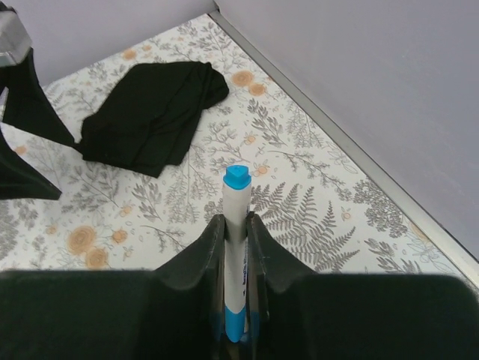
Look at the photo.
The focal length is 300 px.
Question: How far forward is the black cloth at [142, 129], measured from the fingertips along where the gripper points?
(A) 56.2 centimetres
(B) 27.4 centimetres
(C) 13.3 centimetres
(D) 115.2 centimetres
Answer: B

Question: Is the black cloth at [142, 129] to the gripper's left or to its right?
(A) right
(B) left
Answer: B

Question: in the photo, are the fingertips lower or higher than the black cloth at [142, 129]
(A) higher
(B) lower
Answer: B

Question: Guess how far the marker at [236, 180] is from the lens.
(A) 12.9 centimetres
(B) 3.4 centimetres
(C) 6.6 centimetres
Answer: A

